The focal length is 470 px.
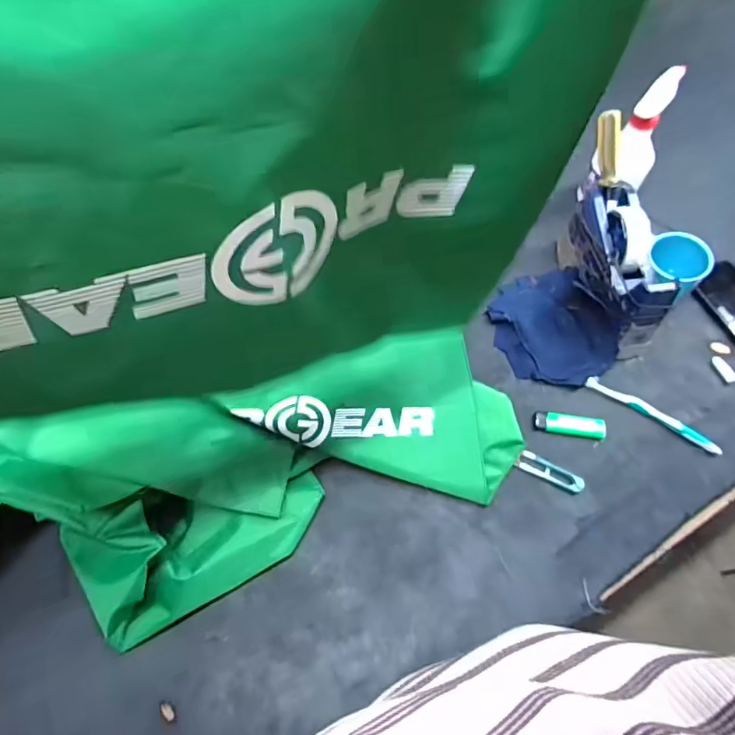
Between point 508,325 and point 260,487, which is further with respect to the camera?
point 508,325

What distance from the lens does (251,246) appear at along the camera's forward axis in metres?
0.220

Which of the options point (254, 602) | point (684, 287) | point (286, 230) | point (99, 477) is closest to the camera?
point (286, 230)

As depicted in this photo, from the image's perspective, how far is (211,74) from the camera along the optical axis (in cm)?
15.7

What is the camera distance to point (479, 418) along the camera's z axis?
0.540 m

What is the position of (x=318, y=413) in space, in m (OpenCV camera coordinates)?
(-0.055, 0.051, 0.528)

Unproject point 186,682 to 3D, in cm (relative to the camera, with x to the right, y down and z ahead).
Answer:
(-17.5, 30.5, 45.3)

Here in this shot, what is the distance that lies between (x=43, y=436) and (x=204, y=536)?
0.594 ft

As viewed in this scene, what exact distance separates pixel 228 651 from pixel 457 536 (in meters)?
0.260

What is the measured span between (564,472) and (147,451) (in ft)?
1.492

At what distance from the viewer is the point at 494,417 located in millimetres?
537

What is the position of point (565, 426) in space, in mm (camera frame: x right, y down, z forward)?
(236, 70, 557)

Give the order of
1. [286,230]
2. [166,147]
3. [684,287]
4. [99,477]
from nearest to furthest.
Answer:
[166,147]
[286,230]
[99,477]
[684,287]

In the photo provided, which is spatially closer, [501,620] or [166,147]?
[166,147]

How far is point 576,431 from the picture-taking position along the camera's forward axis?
55.6 cm

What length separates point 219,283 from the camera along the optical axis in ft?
0.750

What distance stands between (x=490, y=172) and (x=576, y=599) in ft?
1.409

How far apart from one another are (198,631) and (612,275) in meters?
0.616

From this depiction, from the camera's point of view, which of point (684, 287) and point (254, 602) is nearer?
point (254, 602)

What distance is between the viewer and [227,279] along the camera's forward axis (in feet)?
0.751

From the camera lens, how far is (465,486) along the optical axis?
526 millimetres

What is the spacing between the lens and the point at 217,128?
171mm

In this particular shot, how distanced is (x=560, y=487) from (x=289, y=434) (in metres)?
0.314
